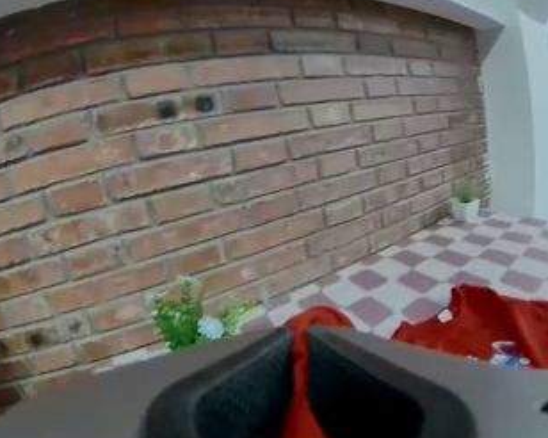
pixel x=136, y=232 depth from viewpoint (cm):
48
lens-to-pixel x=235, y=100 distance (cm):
50
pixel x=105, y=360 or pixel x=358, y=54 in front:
pixel x=105, y=360
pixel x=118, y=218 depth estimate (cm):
46
